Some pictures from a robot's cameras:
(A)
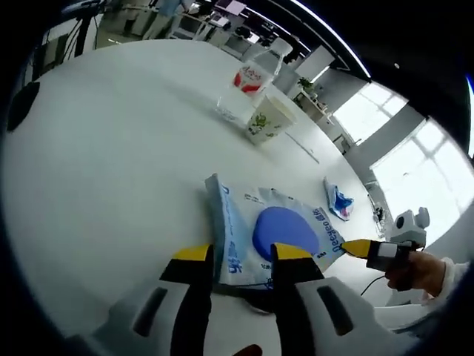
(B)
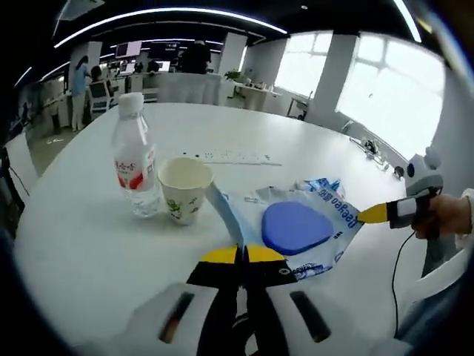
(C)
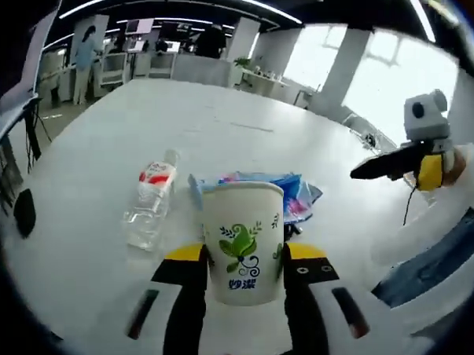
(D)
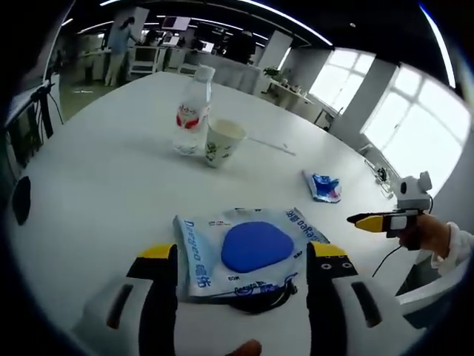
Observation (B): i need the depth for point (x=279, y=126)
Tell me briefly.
Point (x=279, y=126) sits about 0.755 m away.
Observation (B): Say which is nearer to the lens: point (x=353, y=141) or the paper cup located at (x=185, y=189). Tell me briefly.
the paper cup located at (x=185, y=189)
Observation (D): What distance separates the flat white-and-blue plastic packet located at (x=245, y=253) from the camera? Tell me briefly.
Roughly 0.182 m.
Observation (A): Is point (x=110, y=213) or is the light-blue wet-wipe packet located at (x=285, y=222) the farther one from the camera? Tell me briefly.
The light-blue wet-wipe packet located at (x=285, y=222) is deeper.
